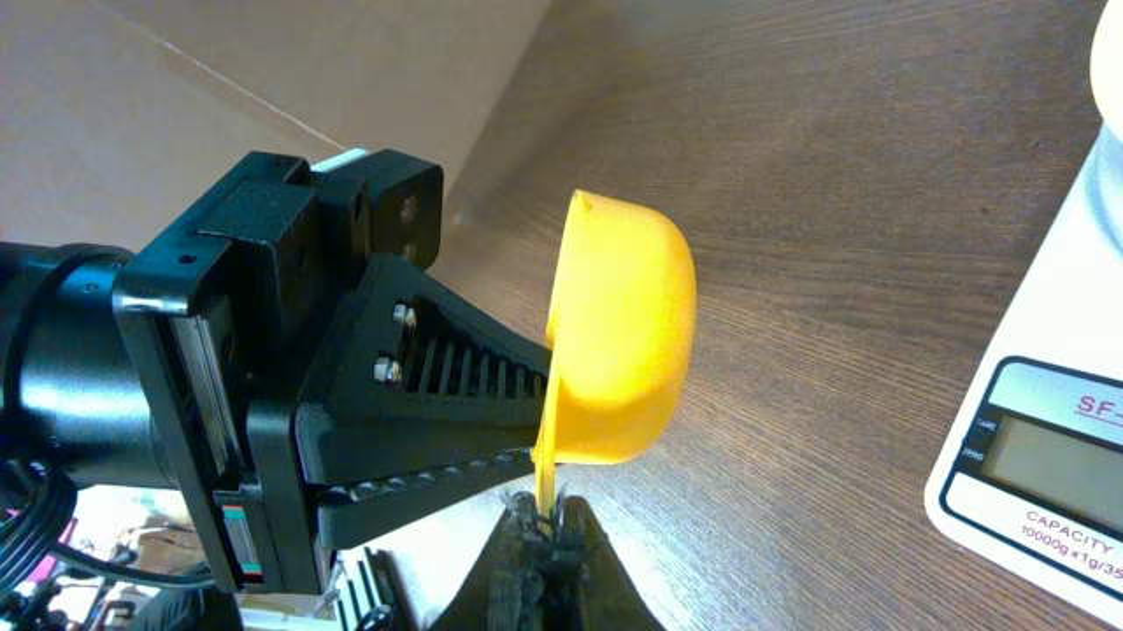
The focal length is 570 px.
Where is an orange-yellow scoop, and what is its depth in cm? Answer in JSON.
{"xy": [625, 291], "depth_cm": 11.6}
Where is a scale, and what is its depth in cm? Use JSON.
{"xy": [1023, 493], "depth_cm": 17.0}
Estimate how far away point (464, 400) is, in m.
0.132
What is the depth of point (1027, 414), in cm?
17.5
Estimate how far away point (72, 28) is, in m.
0.616
